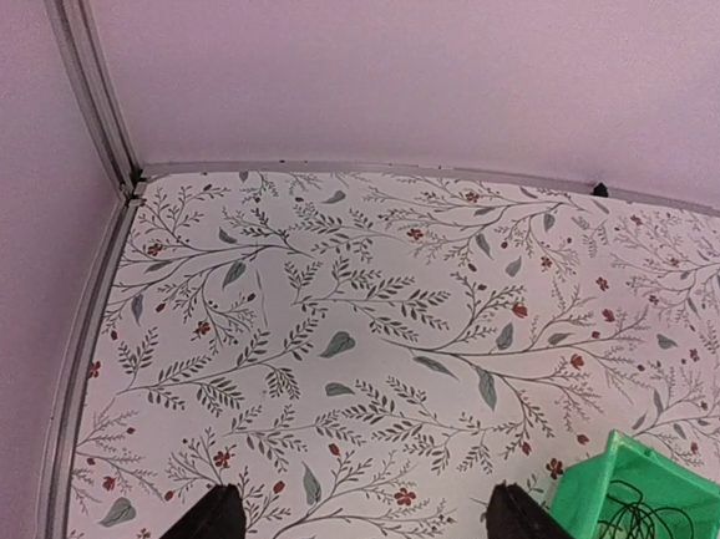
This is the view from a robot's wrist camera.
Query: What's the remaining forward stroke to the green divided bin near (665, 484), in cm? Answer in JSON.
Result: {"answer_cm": 9.4}
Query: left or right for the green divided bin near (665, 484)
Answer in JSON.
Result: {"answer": "right"}
